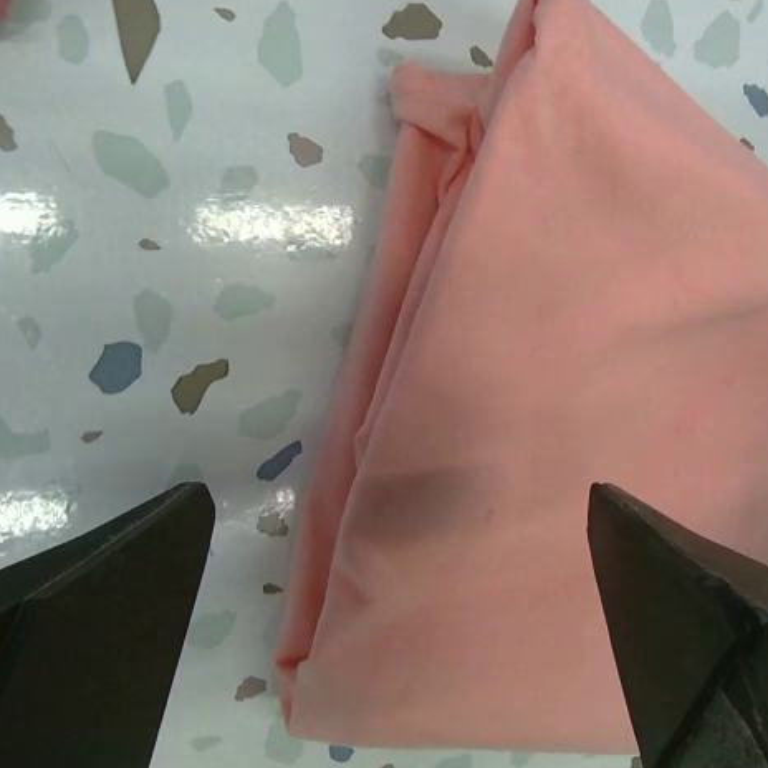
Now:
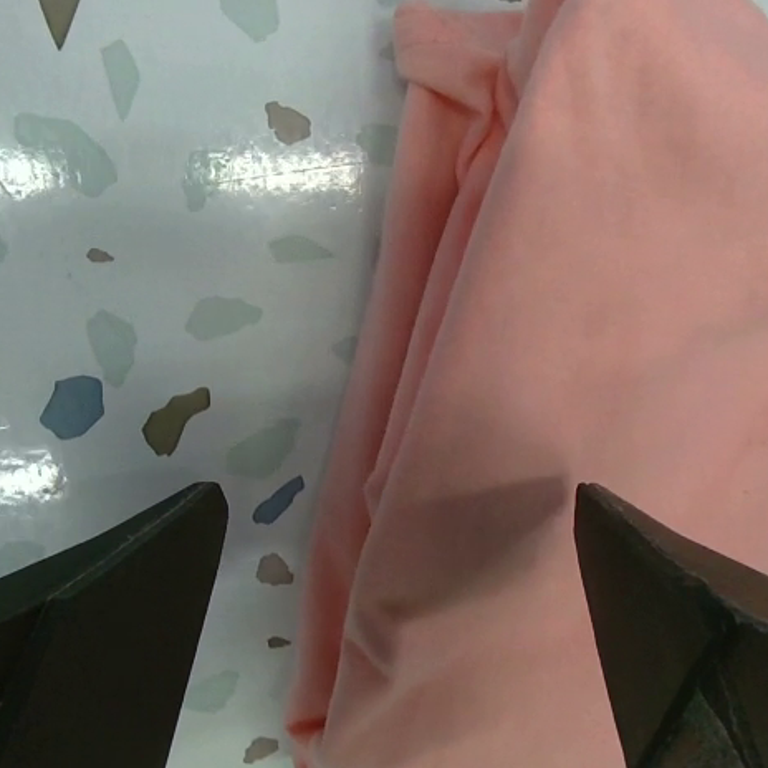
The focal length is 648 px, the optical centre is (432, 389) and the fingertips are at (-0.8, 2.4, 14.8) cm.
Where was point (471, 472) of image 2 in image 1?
[439, 441]
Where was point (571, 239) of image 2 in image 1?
[525, 242]
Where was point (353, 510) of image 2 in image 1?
[340, 472]
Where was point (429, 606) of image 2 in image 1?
[400, 560]
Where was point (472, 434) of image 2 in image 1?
[440, 407]
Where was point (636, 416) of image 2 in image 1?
[579, 397]
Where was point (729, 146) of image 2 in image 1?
[649, 179]
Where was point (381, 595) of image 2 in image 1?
[360, 550]
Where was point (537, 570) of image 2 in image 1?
[493, 530]
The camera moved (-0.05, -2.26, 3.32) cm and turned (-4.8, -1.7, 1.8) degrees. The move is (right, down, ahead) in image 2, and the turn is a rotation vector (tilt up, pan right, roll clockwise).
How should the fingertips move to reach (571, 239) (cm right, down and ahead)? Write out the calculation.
In image 1: (525, 242)
Lens distortion: small
With the camera's turn undone = (525, 242) rotated by (4.8, 1.7, -1.8) degrees = (541, 180)
Disparity in y = 180 − 239 = -59 px
Pixels from centre = 180 − 389 = -209 px
Depth = (focal length × move down − pixels from centre × move ahead) / disparity = (648 × (-2.26) − (-209) × 3.32) / (-59) = (-1464.48 − (-693.88)) / (-59) = -770.6 / (-59) = 13.1 cm
Right of the camera = (x − centre x) × depth / focal length = (571 − 432) × 13.1 / 648 = 2.8 cm
Down from the camera = (y − centre y) × depth / focal length = (239 − 389) × 13.1 / 648 = -3.0 cm
From the fingertips = (right, down, depth) − fingertips = (2.8, -3.0, 13.1) − (-0.8, 2.4, 14.8) = (3.6, -5.4, -1.7) cm
Between the fingers? no
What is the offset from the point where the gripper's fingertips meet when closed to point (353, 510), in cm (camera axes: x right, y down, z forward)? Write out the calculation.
In image 1: (340, 472)
Lens distortion: small
With the camera's turn undone = (340, 472) rotated by (4.8, 1.7, -1.8) degrees = (362, 420)
Disparity in y = 420 − 510 = -90 px
Pixels from centre = 420 − 389 = 31 px
Depth = (focal length × move down − pixels from centre × move ahead) / disparity = (648 × (-2.26) − 31 × 3.32) / (-90) = (-1464.48 − 102.92) / (-90) = -1567.4 / (-90) = 17.4 cm
Right of the camera = (x − centre x) × depth / focal length = (353 − 432) × 17.4 / 648 = -2.1 cm
Down from the camera = (y − centre y) × depth / focal length = (510 − 389) × 17.4 / 648 = 3.2 cm
From the fingertips = (right, down, depth) − fingertips = (-2.1, 3.2, 17.4) − (-0.8, 2.4, 14.8) = (-1.3, 0.8, 2.6) cm
Between the fingers? no
